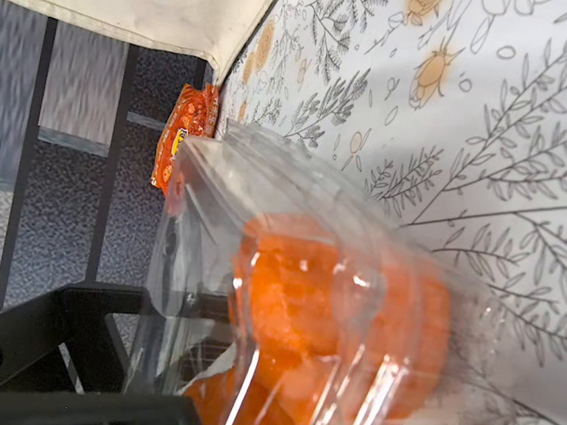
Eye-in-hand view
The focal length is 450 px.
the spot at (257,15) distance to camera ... 393 mm.
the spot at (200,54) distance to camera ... 498 mm.
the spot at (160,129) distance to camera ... 614 mm.
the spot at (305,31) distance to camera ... 292 mm.
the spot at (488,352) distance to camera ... 114 mm.
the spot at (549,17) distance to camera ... 122 mm.
